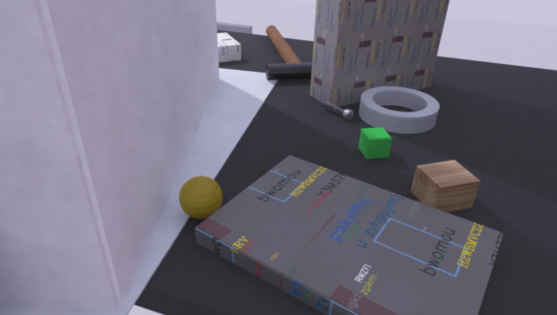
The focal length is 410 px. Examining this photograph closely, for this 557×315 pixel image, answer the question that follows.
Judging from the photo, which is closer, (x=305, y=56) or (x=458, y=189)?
(x=458, y=189)

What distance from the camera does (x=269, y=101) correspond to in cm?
62.9

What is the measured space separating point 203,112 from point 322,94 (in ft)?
0.59

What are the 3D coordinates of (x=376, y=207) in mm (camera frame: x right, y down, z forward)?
(92, 46, 387)

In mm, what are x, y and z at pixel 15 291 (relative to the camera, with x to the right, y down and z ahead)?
(-186, 95, 293)

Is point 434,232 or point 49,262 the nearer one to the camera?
point 49,262

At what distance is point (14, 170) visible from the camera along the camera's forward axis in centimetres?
23.9

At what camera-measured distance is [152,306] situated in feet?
1.08

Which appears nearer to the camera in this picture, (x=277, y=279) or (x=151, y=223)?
(x=277, y=279)

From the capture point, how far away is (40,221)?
0.849 ft

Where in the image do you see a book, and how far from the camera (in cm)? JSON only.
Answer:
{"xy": [353, 246], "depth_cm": 34.2}

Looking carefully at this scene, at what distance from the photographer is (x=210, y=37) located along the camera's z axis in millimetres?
607

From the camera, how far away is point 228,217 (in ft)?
1.21

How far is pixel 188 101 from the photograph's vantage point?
48.4 centimetres

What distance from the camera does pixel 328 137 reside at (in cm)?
53.7

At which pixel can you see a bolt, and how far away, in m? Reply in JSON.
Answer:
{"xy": [345, 113], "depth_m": 0.573}

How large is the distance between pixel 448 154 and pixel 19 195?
44.6cm

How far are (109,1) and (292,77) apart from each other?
0.46 m

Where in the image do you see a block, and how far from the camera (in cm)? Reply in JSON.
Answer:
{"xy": [375, 143], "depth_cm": 48.1}

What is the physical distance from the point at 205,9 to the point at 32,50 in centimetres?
38.9
